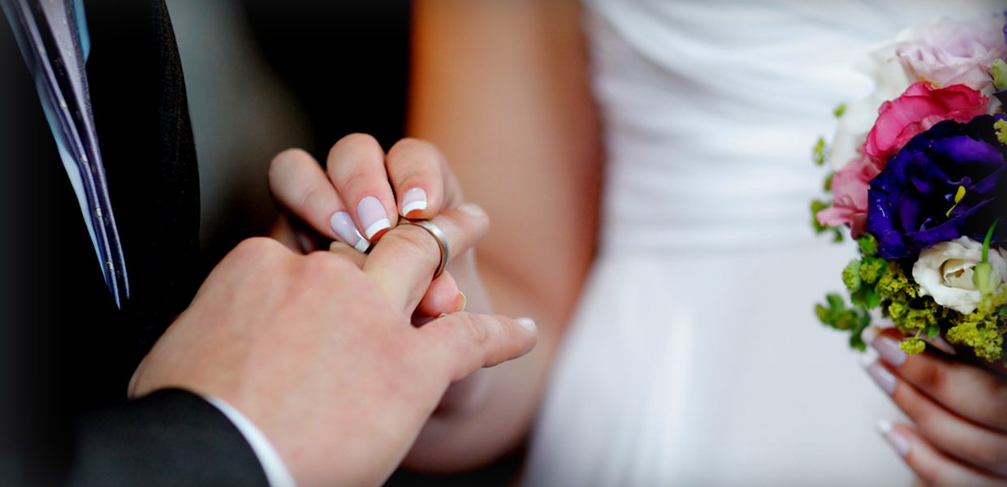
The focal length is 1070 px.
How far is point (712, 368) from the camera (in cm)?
59.9
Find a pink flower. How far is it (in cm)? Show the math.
Position in the image: (919, 116)
Opposite edges: (864, 144), (976, 91)
Size in pixels = √((976 − 864)² + (144 − 91)²) = 124 px
True size ≈ 4.7 cm
Depth = focal length × true size / size in pixels = 1070 × 4.7 / 124 = 40.6 cm
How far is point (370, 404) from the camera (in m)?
0.358
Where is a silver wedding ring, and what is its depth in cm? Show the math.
Position in the image: (436, 236)
Opposite edges: (419, 219), (446, 265)
Size in pixels = √((446 − 419)² + (265 − 219)²) = 53 px
True size ≈ 2.2 cm
Depth = focal length × true size / size in pixels = 1070 × 2.2 / 53 = 44.4 cm
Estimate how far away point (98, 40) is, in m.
0.393
